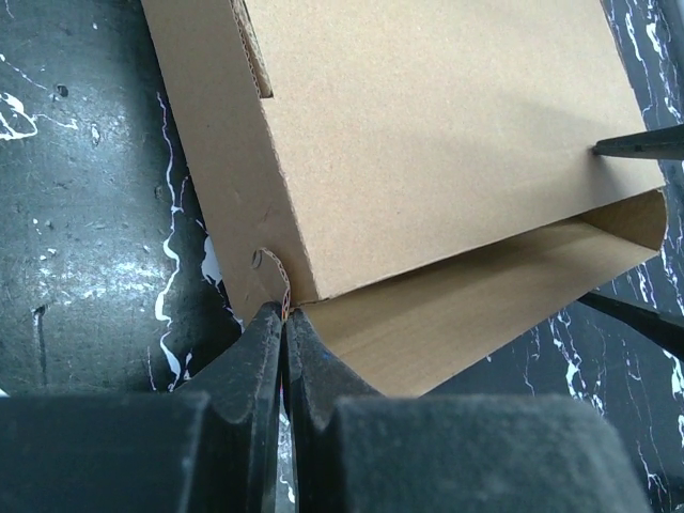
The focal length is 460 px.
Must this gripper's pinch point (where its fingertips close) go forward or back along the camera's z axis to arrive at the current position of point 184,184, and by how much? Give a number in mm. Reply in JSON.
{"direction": "forward", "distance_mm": 29}

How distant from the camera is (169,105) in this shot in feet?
0.59

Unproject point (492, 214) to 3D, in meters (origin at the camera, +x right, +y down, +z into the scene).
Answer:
(0.056, -0.016, 0.182)

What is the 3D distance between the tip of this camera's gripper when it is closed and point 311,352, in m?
0.05

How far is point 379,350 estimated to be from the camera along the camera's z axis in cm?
17.6

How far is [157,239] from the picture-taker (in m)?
0.17

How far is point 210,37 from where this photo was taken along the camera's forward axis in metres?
0.14

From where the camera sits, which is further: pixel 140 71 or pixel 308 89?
pixel 140 71

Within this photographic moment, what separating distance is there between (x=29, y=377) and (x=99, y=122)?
93 millimetres

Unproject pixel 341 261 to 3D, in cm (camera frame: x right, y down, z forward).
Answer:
(-0.1, 0.1, 13.6)

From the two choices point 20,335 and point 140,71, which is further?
point 140,71

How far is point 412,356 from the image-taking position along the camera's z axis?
0.18 metres

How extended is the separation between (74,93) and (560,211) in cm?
20.3

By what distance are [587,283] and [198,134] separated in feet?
0.68

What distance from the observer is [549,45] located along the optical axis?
0.777ft

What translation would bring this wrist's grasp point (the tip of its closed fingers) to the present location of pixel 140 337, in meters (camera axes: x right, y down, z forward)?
(-0.052, 0.009, 0.008)

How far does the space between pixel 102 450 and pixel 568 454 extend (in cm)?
3.2

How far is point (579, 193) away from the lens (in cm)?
22.5

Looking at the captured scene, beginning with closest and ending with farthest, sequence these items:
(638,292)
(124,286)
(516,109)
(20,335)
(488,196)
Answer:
(20,335)
(124,286)
(488,196)
(516,109)
(638,292)

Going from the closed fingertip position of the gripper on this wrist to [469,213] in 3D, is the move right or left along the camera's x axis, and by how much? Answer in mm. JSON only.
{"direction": "right", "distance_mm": 65}

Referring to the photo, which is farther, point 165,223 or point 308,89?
point 165,223

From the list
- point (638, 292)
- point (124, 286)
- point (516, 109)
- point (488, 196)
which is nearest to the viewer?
point (124, 286)

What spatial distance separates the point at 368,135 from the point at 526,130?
0.09m

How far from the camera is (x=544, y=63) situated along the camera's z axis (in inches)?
9.03

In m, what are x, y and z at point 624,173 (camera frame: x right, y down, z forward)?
(0.148, -0.044, 0.260)

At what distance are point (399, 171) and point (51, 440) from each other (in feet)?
0.46

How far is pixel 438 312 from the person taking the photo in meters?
0.21
